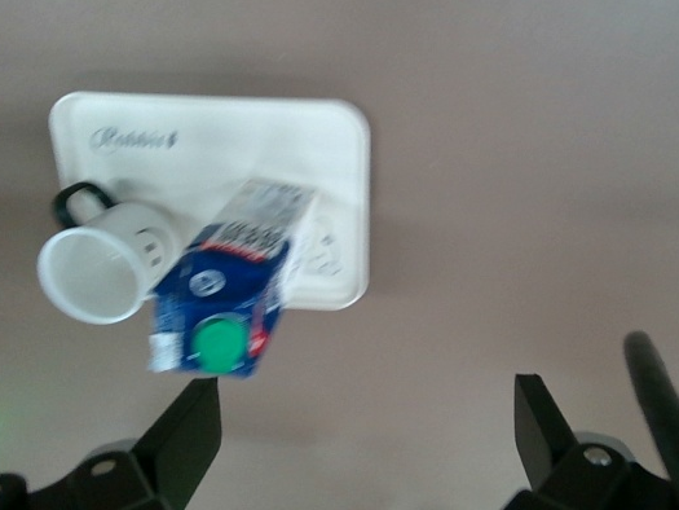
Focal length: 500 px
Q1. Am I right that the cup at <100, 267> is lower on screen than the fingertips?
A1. No.

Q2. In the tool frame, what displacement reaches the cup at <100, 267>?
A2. 28.0 centimetres to the left; 4.2 centimetres down; 32.3 centimetres forward.

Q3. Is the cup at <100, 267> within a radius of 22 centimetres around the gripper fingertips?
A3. No.

